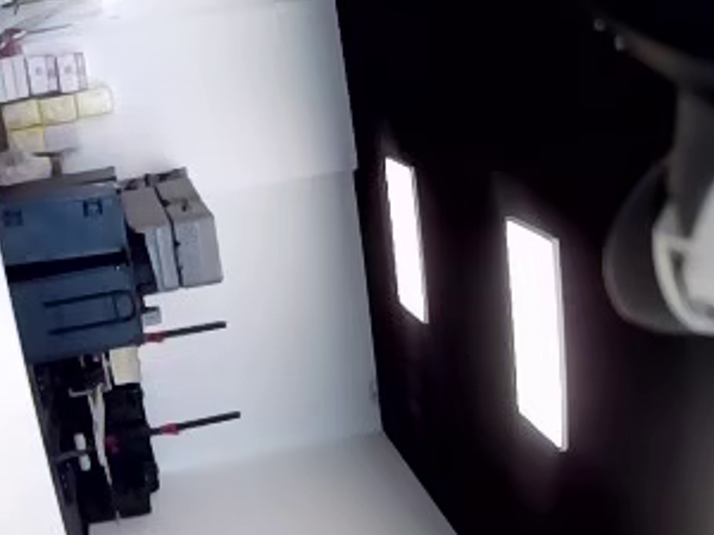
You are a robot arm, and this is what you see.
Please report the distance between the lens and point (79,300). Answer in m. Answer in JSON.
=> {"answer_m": 3.81}
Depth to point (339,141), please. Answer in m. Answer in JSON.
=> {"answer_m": 4.84}
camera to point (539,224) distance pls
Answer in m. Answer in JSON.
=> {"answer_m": 3.83}
